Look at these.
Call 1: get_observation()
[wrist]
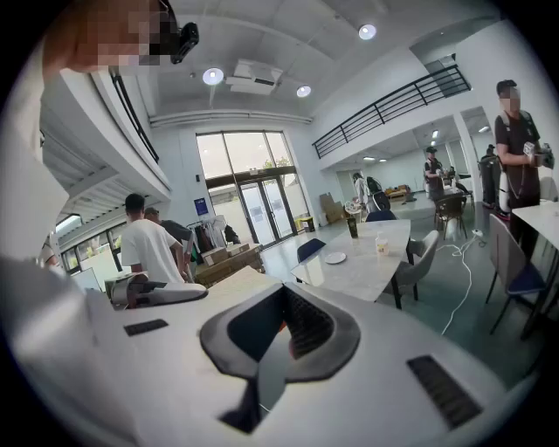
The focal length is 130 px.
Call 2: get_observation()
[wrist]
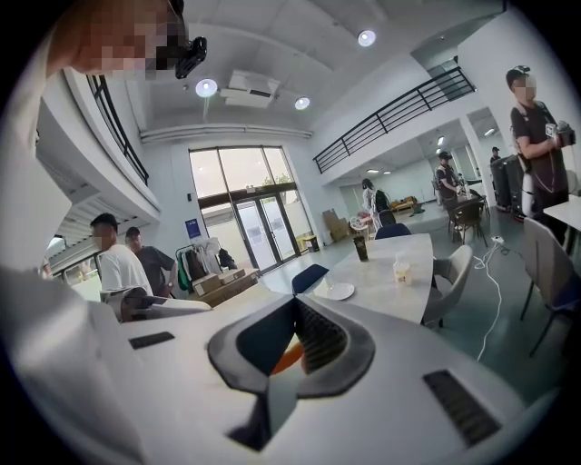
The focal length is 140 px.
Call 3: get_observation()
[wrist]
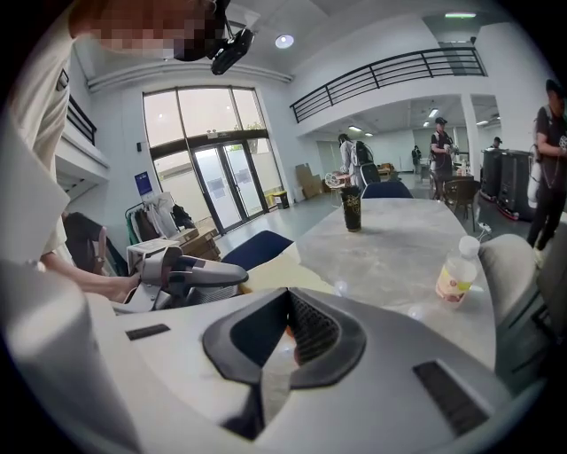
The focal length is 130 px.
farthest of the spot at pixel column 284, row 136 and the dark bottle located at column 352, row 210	the spot at pixel column 284, row 136
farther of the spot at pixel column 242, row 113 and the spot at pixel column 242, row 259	the spot at pixel column 242, row 113
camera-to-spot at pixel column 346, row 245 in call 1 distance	1.0 meters
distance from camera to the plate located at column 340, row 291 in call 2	0.7 meters
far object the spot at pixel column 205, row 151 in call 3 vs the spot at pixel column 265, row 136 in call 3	the spot at pixel column 265, row 136 in call 3
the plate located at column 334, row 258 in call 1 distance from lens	0.9 meters
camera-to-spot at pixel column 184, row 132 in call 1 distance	3.0 meters
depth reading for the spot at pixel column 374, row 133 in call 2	3.1 meters
